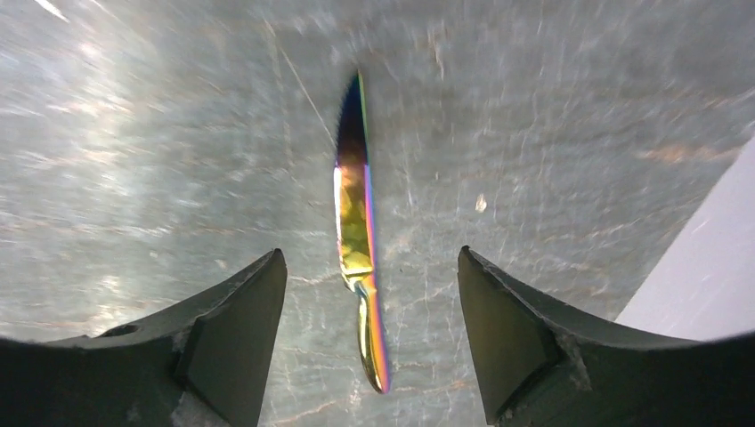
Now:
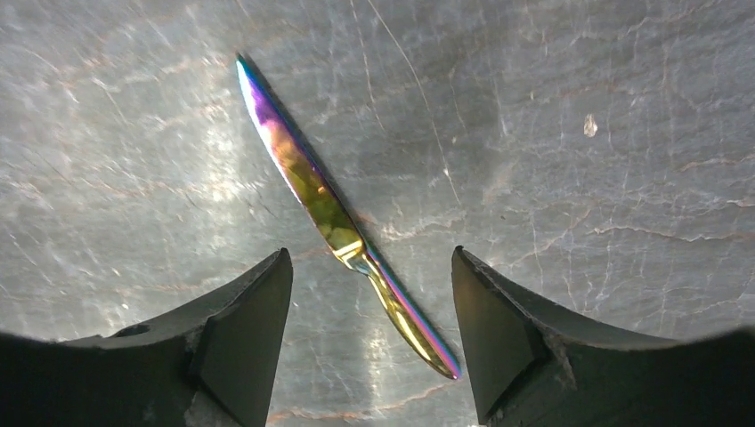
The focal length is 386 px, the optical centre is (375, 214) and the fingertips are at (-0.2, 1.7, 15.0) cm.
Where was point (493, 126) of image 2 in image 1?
[401, 197]
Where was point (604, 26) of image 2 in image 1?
[501, 127]
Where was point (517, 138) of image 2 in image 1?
[420, 208]
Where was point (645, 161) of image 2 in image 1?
[519, 233]
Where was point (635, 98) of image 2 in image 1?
[517, 185]
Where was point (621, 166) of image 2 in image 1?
[501, 236]
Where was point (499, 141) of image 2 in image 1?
[405, 210]
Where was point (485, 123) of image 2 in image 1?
[394, 194]
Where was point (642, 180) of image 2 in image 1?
[515, 246]
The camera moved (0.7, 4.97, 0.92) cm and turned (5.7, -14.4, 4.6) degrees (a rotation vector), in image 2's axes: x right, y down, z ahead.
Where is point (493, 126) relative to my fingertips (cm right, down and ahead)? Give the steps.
In image 1: (401, 197)
Lens distortion: small
With the camera's turn undone = (401, 197) rotated by (-5.7, 14.4, -4.6) degrees = (502, 230)
Disparity in y = 230 - 126 = 104 px
Pixels from centre = 230 - 214 = 16 px
Depth = (focal length * move down - pixels from centre * move ahead) / disparity = (386 * 4.97 - 16 * 0.92) / 104 = (1918.42 - 14.72) / 104 = 1903.7 / 104 = 18.3 cm
Right of the camera = (x - centre x) * depth / focal length = (493 - 375) * 18.3 / 386 = 5.6 cm
Down from the camera = (y - centre y) * depth / focal length = (126 - 214) * 18.3 / 386 = -4.2 cm
From the fingertips = (right, down, depth) - fingertips = (5.6, -4.2, 18.3) - (-0.2, 1.7, 15.0) = (5.8, -5.9, 3.3) cm
Between the fingers? no
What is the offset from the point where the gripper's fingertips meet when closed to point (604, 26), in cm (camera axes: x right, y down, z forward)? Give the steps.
In image 1: (501, 127)
Lens distortion: small
With the camera's turn undone = (501, 127) rotated by (-5.7, 14.4, -4.6) degrees = (610, 144)
Disparity in y = 144 - 26 = 118 px
Pixels from centre = 144 - 214 = -70 px
Depth = (focal length * move down - pixels from centre * move ahead) / disparity = (386 * 4.97 - (-70) * 0.92) / 118 = (1918.42 - (-64.4)) / 118 = 1982.82 / 118 = 16.8 cm
Right of the camera ~ 10.1 cm
Down from the camera ~ -8.3 cm
From the fingertips = (right, down, depth) - fingertips = (10.1, -8.3, 16.8) - (-0.2, 1.7, 15.0) = (10.3, -10.0, 1.8) cm
Between the fingers? no
